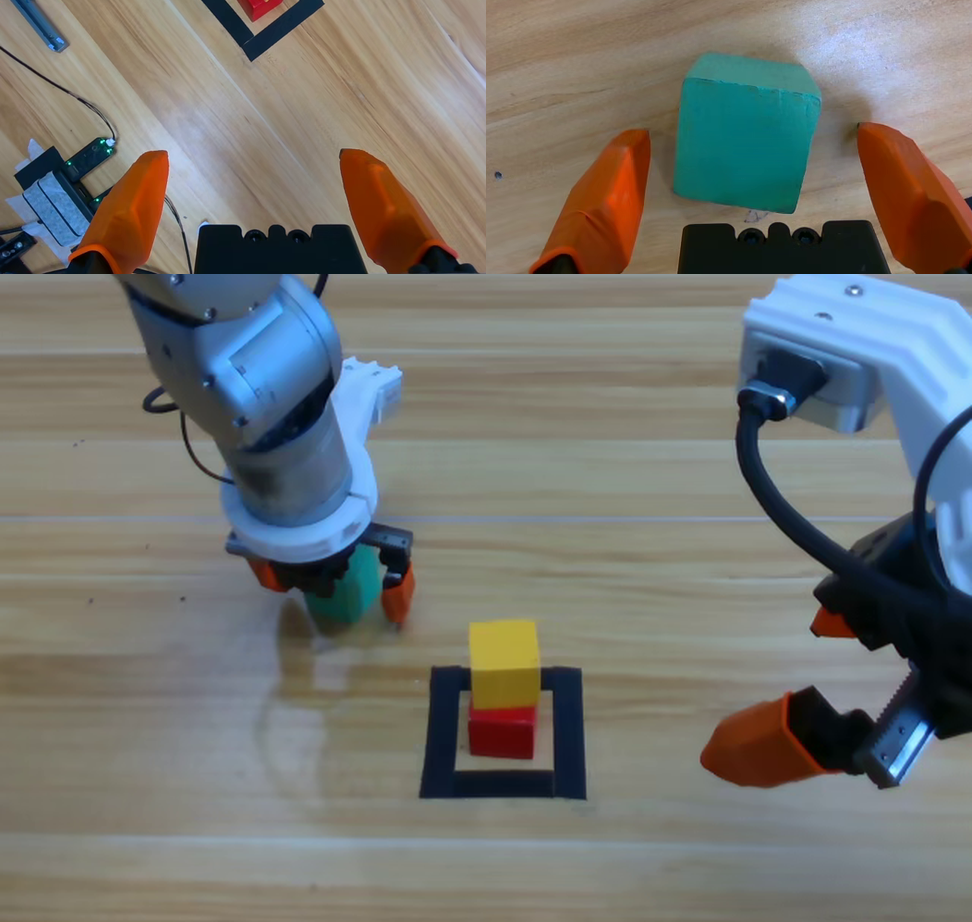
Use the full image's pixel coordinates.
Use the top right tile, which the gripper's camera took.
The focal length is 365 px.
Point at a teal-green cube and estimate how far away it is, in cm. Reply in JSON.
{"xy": [743, 132], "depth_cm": 10.8}
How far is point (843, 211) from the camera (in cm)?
16.2
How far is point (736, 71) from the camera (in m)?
0.115
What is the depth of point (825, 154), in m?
0.153
